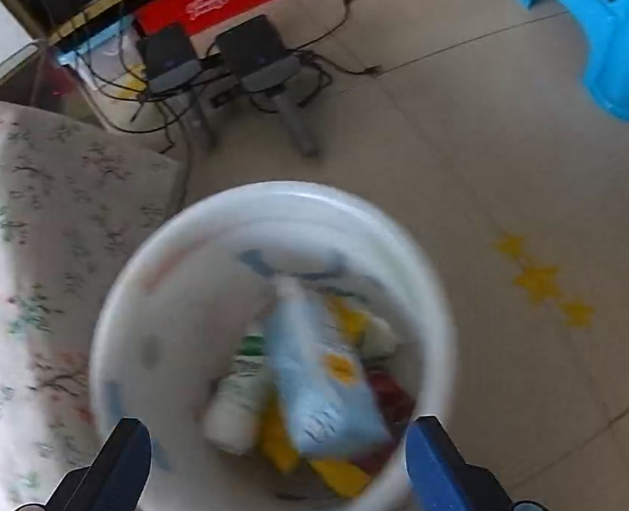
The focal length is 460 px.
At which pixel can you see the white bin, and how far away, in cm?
(130,321), 24.5 cm

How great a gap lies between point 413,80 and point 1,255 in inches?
24.55

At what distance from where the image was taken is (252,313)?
340 mm

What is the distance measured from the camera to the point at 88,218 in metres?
0.36

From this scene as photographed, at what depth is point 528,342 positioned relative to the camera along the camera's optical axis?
0.47 metres

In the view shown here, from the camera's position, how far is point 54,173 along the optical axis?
0.35 m

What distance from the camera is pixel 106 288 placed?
1.028 feet

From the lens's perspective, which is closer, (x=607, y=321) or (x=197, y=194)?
(x=607, y=321)

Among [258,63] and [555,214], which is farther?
[258,63]

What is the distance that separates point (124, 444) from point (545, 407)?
1.570 feet

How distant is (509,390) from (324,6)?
29.84 inches

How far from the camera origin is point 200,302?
29.1cm

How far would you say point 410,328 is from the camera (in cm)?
28.4

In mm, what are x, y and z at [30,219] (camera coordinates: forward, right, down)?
(287, -207, -32)

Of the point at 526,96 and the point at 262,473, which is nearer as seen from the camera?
the point at 262,473

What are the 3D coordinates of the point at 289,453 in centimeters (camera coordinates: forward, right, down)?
(28.3, -1.6, 13.2)

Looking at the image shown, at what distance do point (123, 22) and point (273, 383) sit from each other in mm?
776

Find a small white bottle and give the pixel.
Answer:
(237,402)

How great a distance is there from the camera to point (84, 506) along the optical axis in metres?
0.07
